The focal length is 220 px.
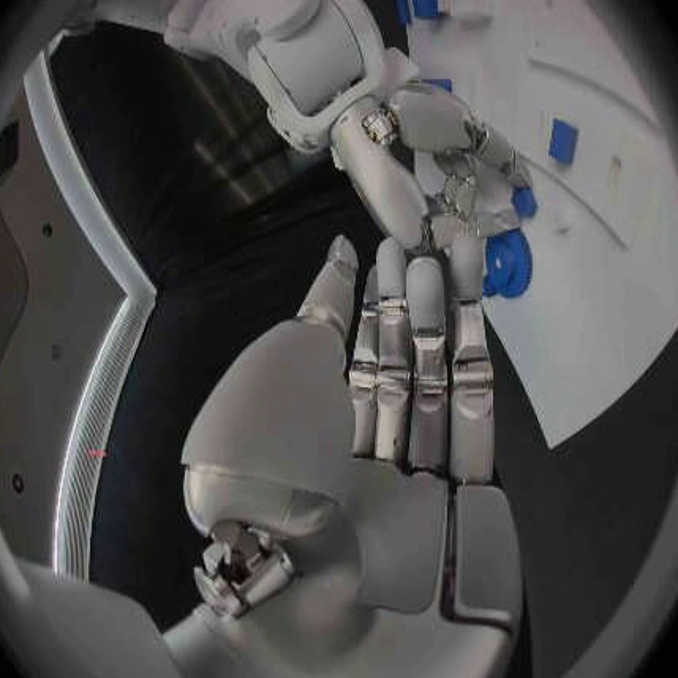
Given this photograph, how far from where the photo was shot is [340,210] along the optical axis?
120.4cm

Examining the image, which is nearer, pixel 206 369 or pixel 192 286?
pixel 206 369

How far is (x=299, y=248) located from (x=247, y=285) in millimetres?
339

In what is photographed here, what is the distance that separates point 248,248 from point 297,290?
1.924 ft

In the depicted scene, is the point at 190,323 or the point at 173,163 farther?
the point at 190,323

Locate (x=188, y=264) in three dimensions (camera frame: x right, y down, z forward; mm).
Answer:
(-1106, -437, 1305)

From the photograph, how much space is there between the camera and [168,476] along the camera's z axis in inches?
26.64

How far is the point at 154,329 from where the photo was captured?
1236 mm

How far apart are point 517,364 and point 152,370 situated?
161.3 centimetres

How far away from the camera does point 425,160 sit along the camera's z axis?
11.01 inches

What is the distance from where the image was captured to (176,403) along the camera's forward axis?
85.9cm

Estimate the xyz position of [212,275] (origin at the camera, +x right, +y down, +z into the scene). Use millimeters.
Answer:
(-877, -351, 1303)

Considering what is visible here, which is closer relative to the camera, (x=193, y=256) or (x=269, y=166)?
(x=269, y=166)

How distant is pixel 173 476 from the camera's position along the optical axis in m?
0.676

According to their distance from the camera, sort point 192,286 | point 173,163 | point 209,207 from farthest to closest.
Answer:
point 192,286 > point 209,207 > point 173,163

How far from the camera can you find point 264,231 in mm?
1215

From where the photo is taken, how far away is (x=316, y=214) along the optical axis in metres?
1.194

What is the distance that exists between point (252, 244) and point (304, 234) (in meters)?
0.364

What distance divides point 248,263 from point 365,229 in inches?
28.64

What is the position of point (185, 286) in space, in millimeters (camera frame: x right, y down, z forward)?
(-1169, -316, 1360)

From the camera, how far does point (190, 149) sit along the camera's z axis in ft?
2.429

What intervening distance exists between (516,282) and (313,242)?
43.10 inches

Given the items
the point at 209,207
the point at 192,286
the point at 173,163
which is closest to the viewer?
the point at 173,163
